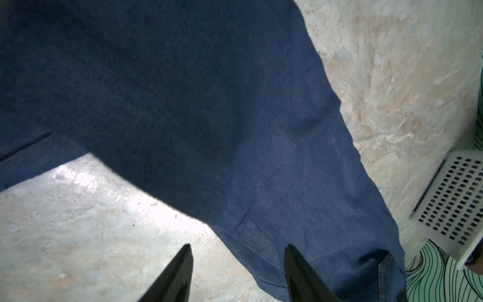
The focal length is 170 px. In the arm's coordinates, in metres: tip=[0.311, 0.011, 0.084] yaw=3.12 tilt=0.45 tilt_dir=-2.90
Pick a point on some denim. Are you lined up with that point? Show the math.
Denim: at (188, 89)
Spot straight below the gripper: (208, 189)
Error right in the image ≈ -0.009 m
Error up in the image ≈ 0.079 m
Image right, in the arm's axes = (cos(yaw), sin(yaw)) = (cos(3.12), sin(3.12)) = (-1.000, 0.022)
Image up, in the arm's axes = (-sin(yaw), cos(yaw)) = (-0.022, -1.000)
Move = error right × image right + error up × image up = -0.009 × (-1.000, 0.022) + 0.079 × (-0.022, -1.000) = (0.007, -0.079) m
Target = tip + move = (0.311, 0.011) + (0.007, -0.079) = (0.318, -0.068) m
Distance to move = √(0.007² + (-0.079)²) = 0.079 m
Lined up (within 0.02 m)? 0.079 ≥ 0.02, so no
